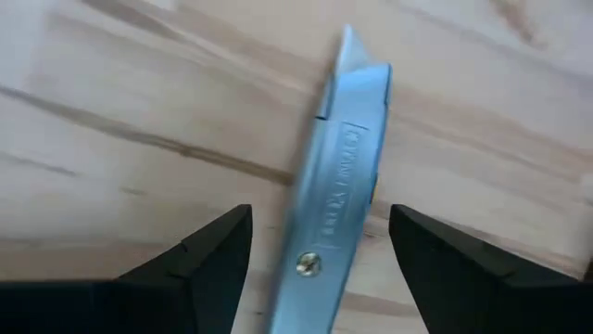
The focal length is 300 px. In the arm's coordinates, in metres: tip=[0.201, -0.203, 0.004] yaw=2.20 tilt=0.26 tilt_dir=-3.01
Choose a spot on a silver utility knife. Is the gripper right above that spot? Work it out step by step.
Silver utility knife: at (334, 189)
Spot straight below the gripper: (324, 217)
Gap right in the image ≈ 0.002 m
Gap up in the image ≈ 0.012 m
Image right, in the arm's axes = (cos(yaw), sin(yaw)) = (cos(2.20), sin(2.20)) = (-0.589, 0.808)
Image up, in the arm's axes = (-sin(yaw), cos(yaw)) = (-0.808, -0.589)
Move = gap right · image right + gap up · image up = 0.002 · (-0.589, 0.808) + 0.012 · (-0.808, -0.589) = (-0.011, -0.005) m
New position = tip + move = (0.201, -0.203) + (-0.011, -0.005) = (0.190, -0.208) m
Length of the move = √((-0.011)² + (-0.005)²) = 0.012 m
Lined up (within 0.02 m)? 0.012 < 0.02, so yes
